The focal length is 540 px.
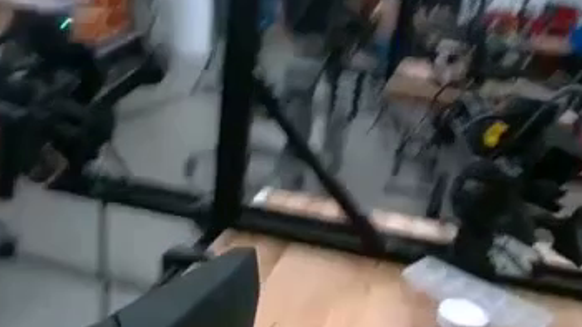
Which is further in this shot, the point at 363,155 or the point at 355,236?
the point at 363,155

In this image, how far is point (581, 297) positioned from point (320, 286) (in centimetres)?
36.5

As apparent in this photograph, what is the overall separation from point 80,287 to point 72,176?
129.1 centimetres

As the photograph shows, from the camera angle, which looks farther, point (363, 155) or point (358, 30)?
point (363, 155)

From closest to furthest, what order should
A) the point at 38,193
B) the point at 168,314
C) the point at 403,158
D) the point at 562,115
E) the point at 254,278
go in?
the point at 168,314 → the point at 254,278 → the point at 562,115 → the point at 38,193 → the point at 403,158

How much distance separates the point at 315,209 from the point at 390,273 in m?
0.179

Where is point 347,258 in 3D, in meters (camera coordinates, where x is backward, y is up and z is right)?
(-0.747, -0.132, 0.081)

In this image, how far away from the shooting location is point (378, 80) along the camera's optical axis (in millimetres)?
2261

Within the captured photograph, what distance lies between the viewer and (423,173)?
132.13 inches

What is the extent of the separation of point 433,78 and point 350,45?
1.253 ft

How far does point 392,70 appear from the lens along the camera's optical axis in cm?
230.0

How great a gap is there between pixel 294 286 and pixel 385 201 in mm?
2349

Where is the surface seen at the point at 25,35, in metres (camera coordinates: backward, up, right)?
(-0.661, 0.144, -0.296)

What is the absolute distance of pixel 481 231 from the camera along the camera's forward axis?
713mm

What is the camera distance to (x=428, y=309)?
2.095ft

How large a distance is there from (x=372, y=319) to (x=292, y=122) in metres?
0.284

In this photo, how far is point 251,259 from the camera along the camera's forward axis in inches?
4.23

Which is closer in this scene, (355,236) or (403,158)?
(355,236)

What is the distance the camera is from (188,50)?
507.0 centimetres

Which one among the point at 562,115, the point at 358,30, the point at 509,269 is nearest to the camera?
the point at 562,115

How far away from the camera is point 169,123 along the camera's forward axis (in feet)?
12.976

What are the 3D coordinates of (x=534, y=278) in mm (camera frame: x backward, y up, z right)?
(-704, -160, 340)

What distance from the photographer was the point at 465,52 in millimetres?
2316
